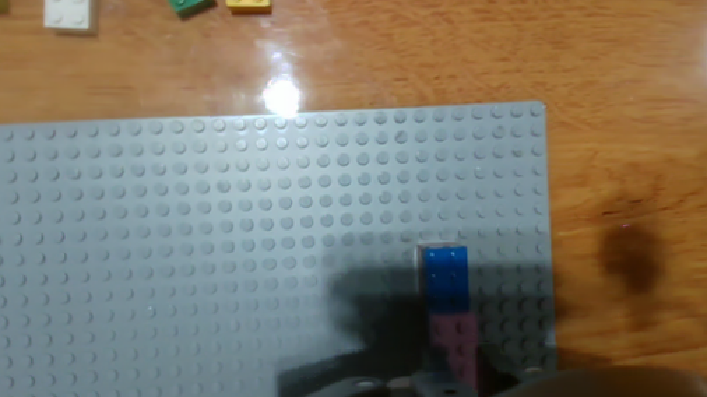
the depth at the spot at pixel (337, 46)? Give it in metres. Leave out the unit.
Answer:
0.26
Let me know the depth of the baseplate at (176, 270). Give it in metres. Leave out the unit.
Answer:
0.25
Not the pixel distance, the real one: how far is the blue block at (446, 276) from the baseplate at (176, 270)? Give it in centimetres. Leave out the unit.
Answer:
11
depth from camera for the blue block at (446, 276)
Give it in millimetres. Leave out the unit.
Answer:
228
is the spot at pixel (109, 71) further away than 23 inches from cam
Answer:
no
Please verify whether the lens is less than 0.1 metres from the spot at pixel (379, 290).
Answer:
no
